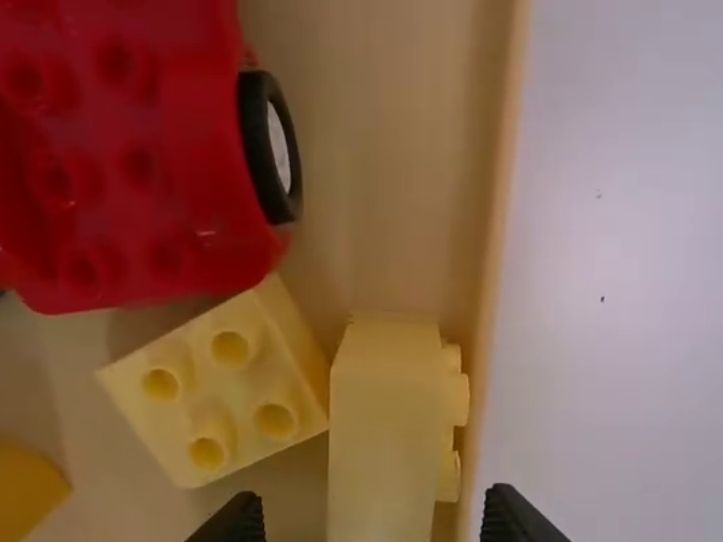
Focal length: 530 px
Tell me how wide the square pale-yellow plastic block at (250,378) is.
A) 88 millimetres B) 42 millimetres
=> B
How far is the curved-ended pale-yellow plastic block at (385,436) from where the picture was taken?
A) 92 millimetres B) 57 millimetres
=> A
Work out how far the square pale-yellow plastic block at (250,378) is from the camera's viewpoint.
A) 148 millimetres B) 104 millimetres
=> B
